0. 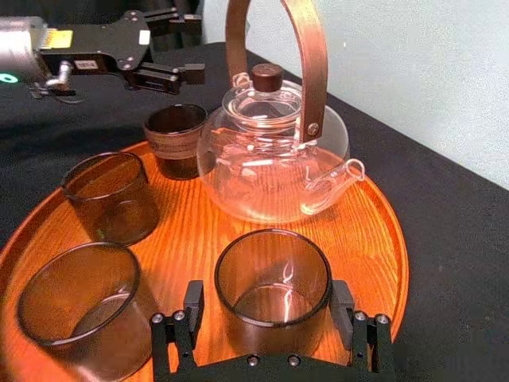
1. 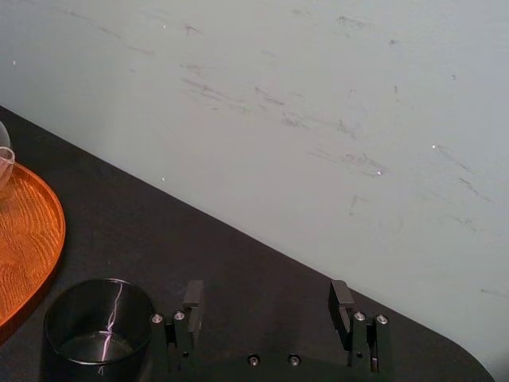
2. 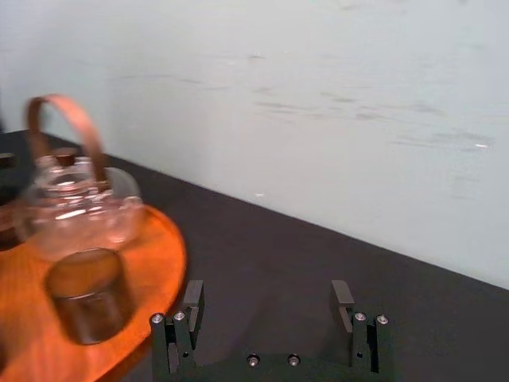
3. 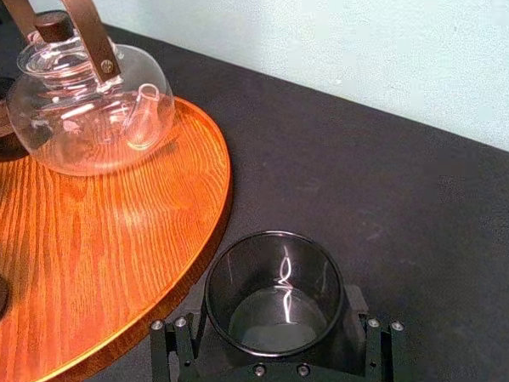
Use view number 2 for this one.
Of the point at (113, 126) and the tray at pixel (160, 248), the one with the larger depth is the point at (113, 126).
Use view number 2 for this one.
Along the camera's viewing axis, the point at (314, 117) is 0.411m out.
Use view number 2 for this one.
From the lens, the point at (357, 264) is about 0.385m away.
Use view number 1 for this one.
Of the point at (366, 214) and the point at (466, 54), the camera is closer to the point at (466, 54).
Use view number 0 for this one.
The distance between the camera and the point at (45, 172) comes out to 0.378m.
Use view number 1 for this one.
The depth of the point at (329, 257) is 0.430m.
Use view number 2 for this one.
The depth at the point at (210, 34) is 0.445m.
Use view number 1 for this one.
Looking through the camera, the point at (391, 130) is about 0.357m away.
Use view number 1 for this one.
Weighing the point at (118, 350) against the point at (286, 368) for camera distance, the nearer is the point at (286, 368).
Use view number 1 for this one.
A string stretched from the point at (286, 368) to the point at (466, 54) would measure 0.349m.
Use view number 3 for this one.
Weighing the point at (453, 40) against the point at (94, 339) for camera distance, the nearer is the point at (94, 339).
